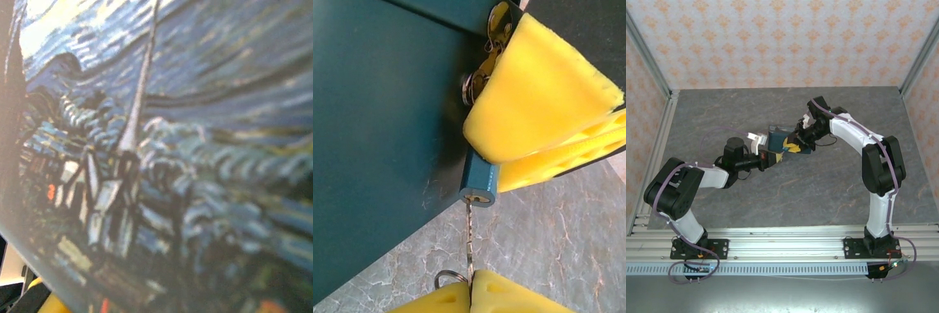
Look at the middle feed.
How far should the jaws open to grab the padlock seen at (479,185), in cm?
Just about 1.1 cm.
